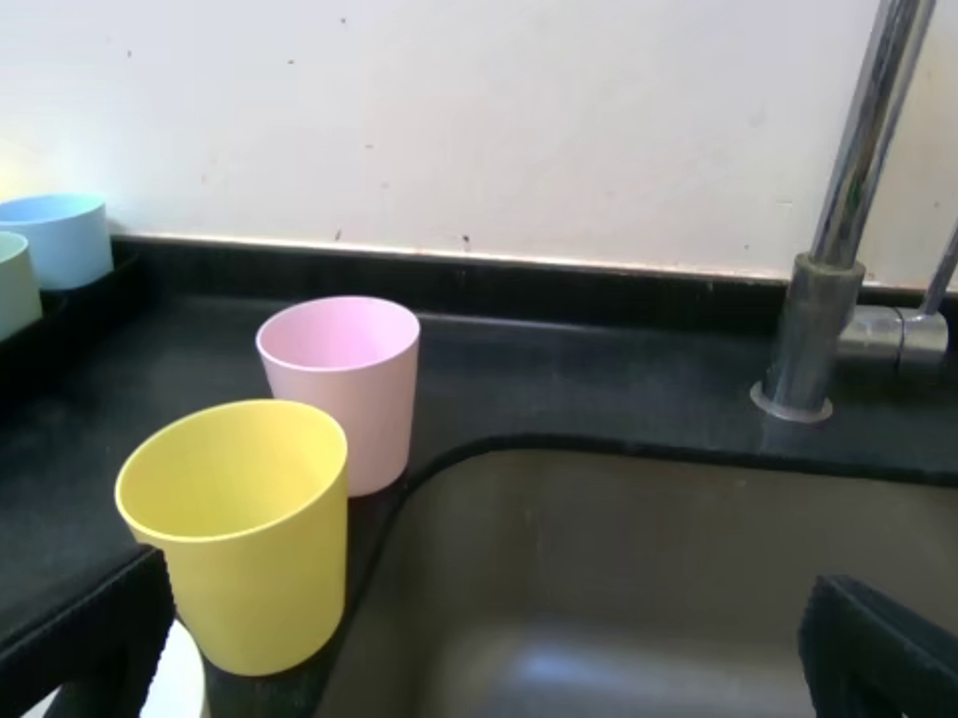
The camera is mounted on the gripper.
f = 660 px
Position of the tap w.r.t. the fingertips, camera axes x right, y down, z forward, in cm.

19.4, -5.6, 27.0

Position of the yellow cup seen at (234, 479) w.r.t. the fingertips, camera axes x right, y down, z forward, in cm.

-10.2, 1.2, 16.6

